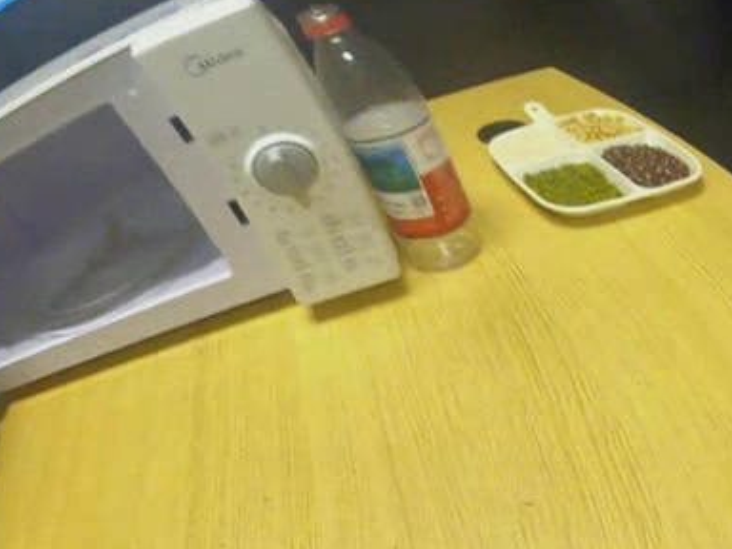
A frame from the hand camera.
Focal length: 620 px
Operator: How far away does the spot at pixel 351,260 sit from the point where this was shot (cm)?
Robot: 41.2
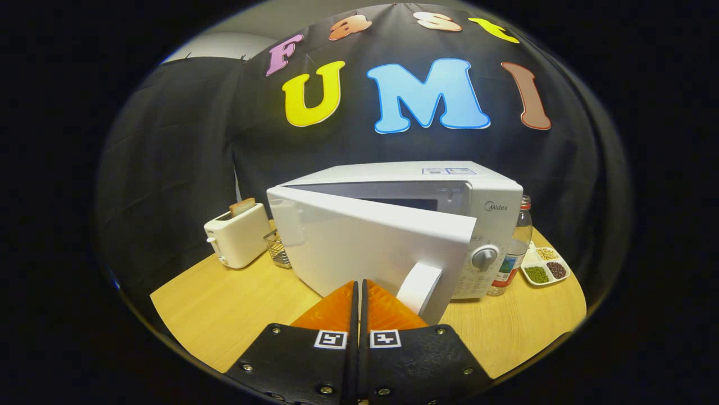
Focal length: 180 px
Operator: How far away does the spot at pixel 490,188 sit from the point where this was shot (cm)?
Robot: 16.4
